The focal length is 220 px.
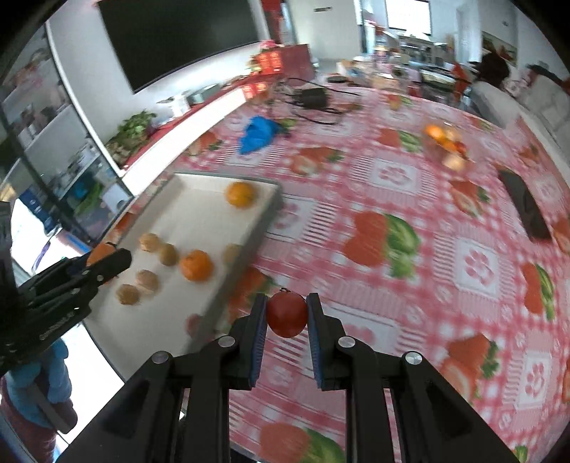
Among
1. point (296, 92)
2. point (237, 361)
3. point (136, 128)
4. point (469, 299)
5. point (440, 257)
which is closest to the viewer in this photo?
point (237, 361)

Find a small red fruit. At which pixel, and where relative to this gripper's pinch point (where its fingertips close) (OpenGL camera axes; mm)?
(287, 315), offset (-1, 1, 27)

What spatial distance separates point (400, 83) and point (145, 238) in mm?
1037

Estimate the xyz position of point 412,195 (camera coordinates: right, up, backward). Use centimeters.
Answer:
(16.8, 6.4, -25.6)

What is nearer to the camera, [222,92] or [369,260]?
[369,260]

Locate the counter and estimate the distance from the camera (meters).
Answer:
(445, 256), 0.198 meters

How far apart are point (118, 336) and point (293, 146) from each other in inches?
15.94

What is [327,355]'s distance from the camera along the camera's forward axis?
0.069 m

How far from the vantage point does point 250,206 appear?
0.288 m

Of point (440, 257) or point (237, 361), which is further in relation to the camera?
point (440, 257)

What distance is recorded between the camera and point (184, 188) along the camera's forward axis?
1.142 feet

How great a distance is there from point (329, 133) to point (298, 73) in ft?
8.356

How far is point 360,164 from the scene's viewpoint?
12.14 inches

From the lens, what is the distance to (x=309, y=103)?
447mm

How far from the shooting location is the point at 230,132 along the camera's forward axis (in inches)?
17.51

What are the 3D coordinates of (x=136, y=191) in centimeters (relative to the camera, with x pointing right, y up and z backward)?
(-112.3, 38.7, -132.0)

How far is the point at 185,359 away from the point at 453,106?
1.046m

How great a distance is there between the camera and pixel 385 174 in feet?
0.943

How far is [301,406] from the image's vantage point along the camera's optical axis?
148mm
